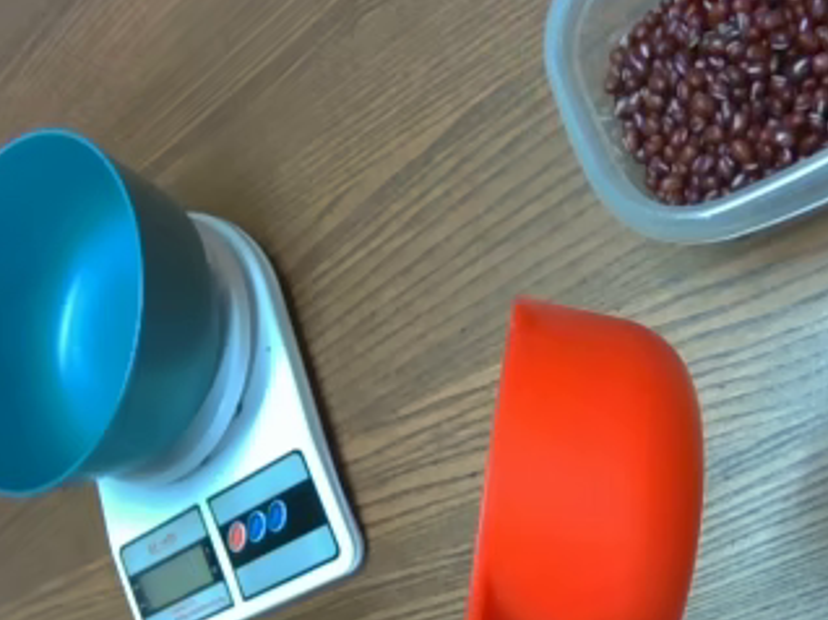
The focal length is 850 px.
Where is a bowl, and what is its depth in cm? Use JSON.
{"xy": [76, 300], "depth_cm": 45.5}
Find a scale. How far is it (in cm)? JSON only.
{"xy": [233, 527], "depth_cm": 42.0}
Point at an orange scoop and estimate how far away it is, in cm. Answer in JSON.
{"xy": [592, 509], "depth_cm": 10.2}
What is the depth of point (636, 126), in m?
0.30
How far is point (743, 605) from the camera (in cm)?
31.4
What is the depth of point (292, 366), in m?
0.41
